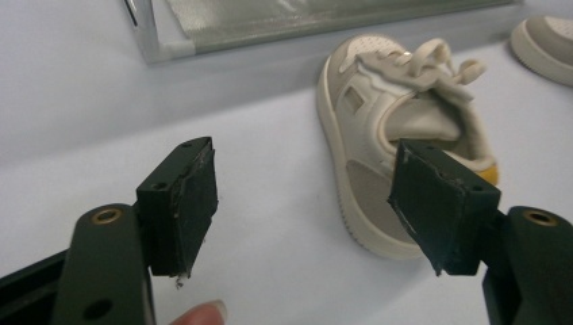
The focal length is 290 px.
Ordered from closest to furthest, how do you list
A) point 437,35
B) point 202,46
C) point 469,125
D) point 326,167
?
1. point 469,125
2. point 326,167
3. point 202,46
4. point 437,35

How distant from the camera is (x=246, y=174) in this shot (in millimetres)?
175

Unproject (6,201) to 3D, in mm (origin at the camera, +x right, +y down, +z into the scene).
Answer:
(-136, 19, 142)

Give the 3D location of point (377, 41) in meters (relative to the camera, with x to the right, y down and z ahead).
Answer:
(0.065, -0.087, 0.209)

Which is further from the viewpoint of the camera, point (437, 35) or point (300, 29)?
point (437, 35)

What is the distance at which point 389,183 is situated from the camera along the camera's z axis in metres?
0.126

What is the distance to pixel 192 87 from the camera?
203 mm

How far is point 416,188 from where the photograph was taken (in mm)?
89

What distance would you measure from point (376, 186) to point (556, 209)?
0.166 m

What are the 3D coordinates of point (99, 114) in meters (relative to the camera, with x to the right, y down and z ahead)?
(-0.114, -0.029, 0.178)

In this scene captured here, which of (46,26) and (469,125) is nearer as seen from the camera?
(469,125)

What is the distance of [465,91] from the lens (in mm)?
142

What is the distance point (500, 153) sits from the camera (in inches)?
8.86

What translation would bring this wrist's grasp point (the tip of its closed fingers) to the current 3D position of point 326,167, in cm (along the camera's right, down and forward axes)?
(2.1, 0.8, 8.0)

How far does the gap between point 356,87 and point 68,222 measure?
0.164 metres

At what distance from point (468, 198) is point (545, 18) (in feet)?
1.146

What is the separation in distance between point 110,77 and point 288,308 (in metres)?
0.181

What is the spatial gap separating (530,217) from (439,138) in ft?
0.316

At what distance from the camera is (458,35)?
12.32 inches

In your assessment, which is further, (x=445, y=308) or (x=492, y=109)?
(x=492, y=109)

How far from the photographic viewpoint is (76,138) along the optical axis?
6.54 inches

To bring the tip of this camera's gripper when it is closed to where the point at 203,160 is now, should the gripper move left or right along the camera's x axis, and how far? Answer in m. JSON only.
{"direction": "left", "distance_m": 0.031}

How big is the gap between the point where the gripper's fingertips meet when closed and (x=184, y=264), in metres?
0.054

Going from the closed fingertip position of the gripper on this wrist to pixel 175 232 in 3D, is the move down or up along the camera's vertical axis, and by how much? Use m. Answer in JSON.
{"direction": "down", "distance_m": 0.022}

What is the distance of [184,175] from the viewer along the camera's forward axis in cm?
7.9

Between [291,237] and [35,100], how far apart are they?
0.172 metres

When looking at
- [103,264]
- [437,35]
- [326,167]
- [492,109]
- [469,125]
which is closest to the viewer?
[103,264]
